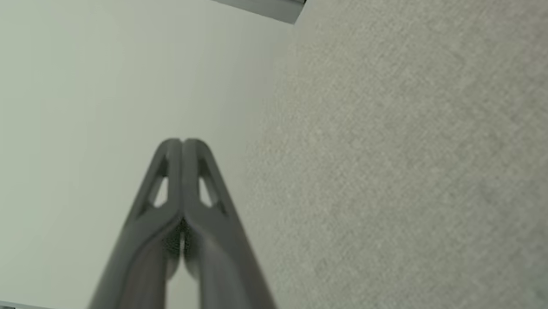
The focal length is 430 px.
Q1. Find the distance between the point at (99, 37) and the camera. Use millimetres.
A1. 666 mm, roughly.

Q2. distance from camera to the point at (316, 274) (millimetres)?
A2. I'd estimate 259 mm.

Q3. Checking: how far is the point at (301, 302) from my camera right now (millimetres)?
A3. Maybe 268 mm.

